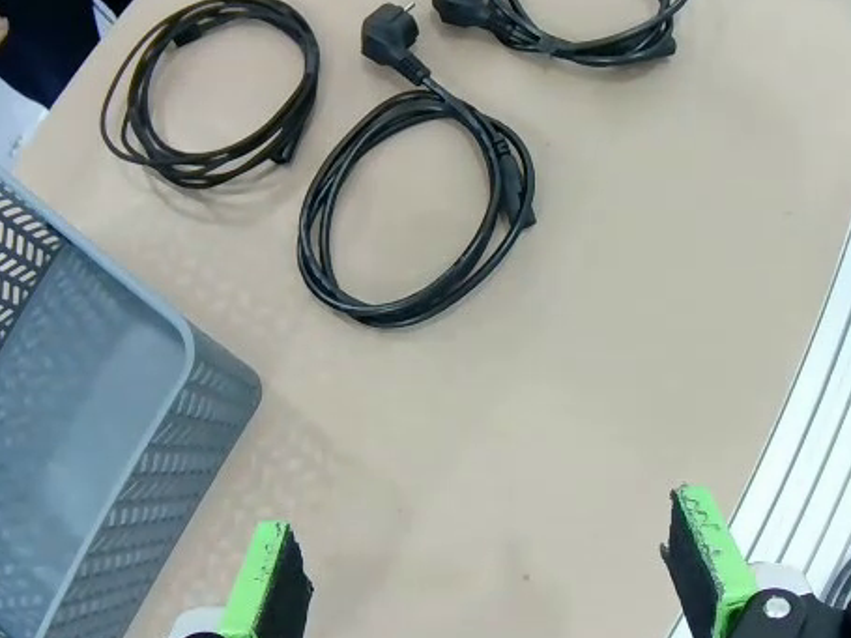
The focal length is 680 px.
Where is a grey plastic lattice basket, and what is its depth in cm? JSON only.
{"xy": [68, 420], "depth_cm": 40.6}
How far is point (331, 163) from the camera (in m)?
0.437
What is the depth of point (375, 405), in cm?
41.2
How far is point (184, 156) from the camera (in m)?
0.423
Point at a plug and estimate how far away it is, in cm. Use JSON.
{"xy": [388, 29], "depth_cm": 43.6}
